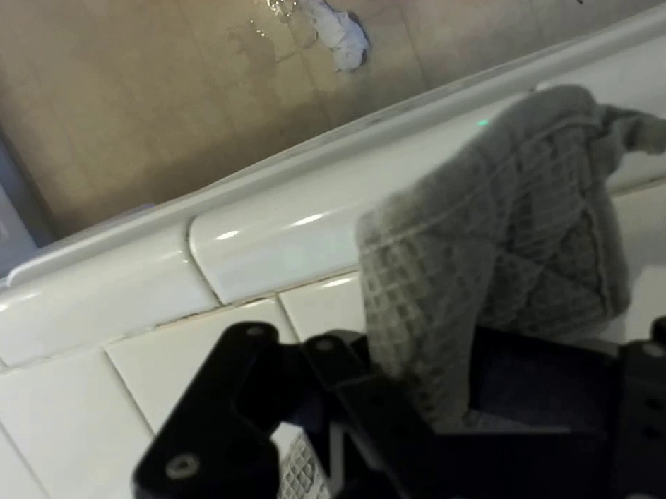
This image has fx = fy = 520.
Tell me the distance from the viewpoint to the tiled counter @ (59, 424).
Approximately 316 millimetres.
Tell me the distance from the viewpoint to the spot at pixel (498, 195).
Approximately 120 millimetres.
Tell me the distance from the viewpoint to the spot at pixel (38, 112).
Approximately 1451 millimetres.
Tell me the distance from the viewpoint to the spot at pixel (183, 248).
Approximately 241 millimetres.
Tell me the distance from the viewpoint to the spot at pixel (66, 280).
Approximately 270 millimetres.
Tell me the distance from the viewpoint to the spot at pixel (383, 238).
Approximately 118 millimetres.
